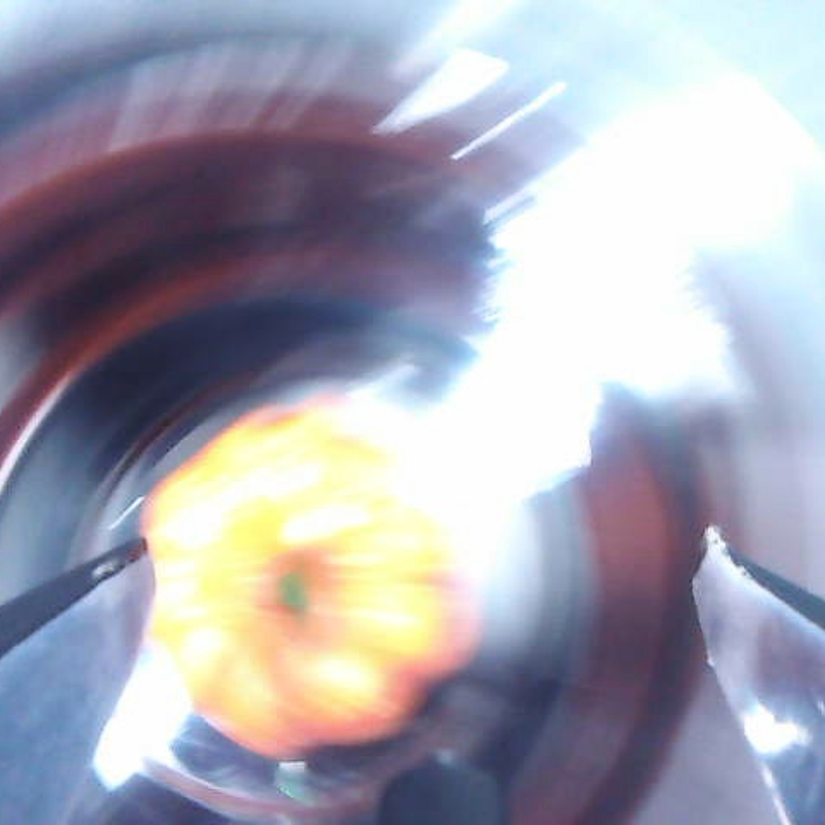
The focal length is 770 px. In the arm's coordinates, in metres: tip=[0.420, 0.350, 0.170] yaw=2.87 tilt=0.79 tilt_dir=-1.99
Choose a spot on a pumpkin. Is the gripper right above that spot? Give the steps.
Pumpkin: pixel (303, 574)
Where the gripper would land: (397, 602)
Offset right in the image ~ -0.021 m
Offset up in the image ~ 0.005 m
Image right, in the arm's axes = (cos(yaw), sin(yaw)) = (cos(2.87), sin(2.87)) = (-0.963, 0.268)
Image up, in the arm's axes = (-sin(yaw), cos(yaw)) = (-0.268, -0.963)
Move = offset right * image right + offset up * image up = -0.021 * (-0.963, 0.268) + 0.005 * (-0.268, -0.963) = (0.019, -0.010) m
Goal = tip + move = (0.420, 0.350) + (0.019, -0.010) = (0.439, 0.340) m
Length of the move = sqrt(0.019**2 + (-0.010)**2) = 0.021 m
Lined up (within 0.02 m)? 0.021 >= 0.02, so no
